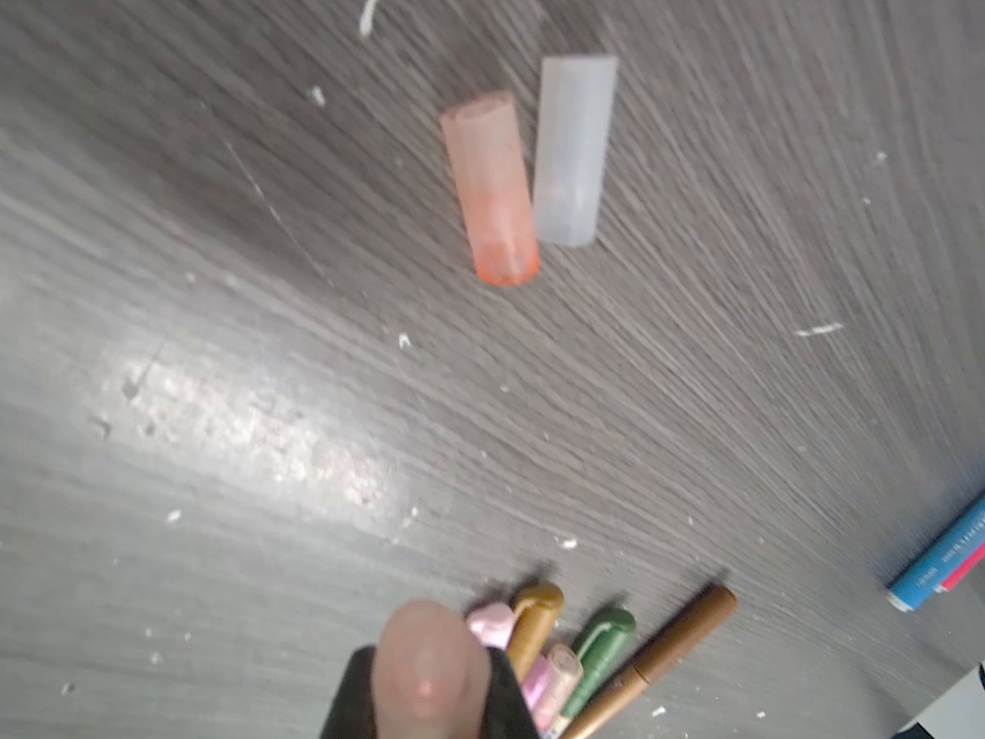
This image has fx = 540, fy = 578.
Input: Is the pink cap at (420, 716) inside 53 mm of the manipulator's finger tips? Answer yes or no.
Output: Yes
